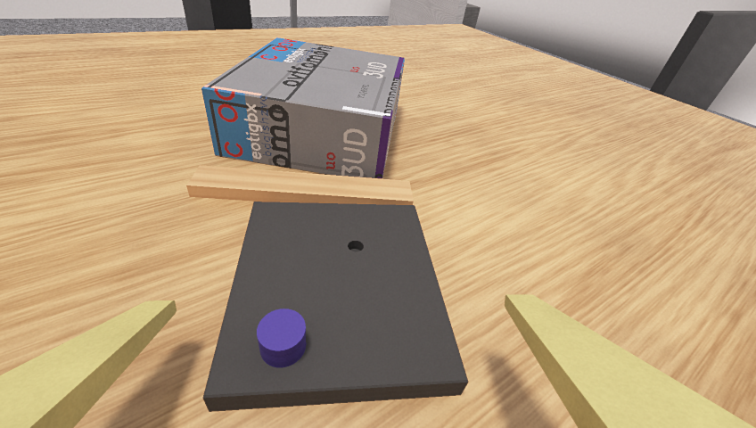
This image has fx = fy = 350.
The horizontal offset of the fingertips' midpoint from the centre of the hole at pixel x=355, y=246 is 4.2 cm.
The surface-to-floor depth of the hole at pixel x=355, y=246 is 0.5 cm.
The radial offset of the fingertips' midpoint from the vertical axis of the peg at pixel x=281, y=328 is 1.6 cm.
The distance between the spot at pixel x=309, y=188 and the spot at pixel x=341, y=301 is 7.1 cm.
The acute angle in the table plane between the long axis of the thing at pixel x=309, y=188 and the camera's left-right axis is 2 degrees.
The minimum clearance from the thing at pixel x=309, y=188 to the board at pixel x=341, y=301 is 0.6 cm.
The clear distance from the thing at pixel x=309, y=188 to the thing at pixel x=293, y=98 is 0.5 cm.
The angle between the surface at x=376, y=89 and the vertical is 90 degrees.
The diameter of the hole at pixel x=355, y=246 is 0.6 cm.
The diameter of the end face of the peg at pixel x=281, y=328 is 1.4 cm.
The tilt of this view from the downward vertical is 51 degrees.
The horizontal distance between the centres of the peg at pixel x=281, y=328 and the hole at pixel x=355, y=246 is 4.9 cm.
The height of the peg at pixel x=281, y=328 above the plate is 0.9 cm.
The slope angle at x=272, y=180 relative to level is 0 degrees.
